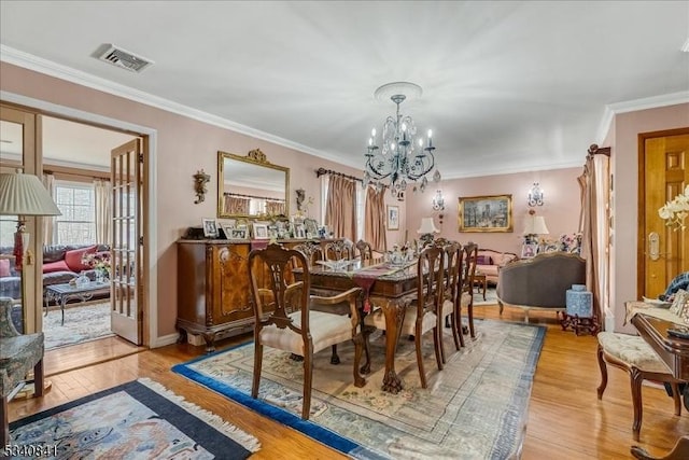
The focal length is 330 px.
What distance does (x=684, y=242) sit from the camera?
121 inches

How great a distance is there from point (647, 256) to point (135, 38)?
4831 millimetres

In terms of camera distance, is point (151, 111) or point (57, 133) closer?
point (151, 111)

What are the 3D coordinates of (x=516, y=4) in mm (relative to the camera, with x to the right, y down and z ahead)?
(981, -1286, 1863)

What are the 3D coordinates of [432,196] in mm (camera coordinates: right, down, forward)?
(2068, -787, 7684)

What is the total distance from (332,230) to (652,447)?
4.38 metres

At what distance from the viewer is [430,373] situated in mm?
2666

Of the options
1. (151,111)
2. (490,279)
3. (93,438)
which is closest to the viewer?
(93,438)

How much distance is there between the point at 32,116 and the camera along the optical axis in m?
2.57

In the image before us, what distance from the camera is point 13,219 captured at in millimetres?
2492

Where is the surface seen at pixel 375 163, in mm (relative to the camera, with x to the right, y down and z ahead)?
(551, -1198, 5852)

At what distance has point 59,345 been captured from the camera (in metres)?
3.38

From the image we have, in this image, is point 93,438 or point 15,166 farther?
point 15,166

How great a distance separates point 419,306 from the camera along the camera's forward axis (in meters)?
2.46

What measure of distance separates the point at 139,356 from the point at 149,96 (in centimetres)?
250

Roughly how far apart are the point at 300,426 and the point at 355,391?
0.54 m

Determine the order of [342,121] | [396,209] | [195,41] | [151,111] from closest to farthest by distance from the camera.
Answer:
[195,41] → [151,111] → [342,121] → [396,209]

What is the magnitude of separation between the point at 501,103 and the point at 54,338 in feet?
17.8

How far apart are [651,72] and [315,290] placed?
3347 millimetres

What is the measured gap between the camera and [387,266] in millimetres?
3053

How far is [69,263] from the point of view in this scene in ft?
18.9

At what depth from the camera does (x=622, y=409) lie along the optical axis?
2125 mm
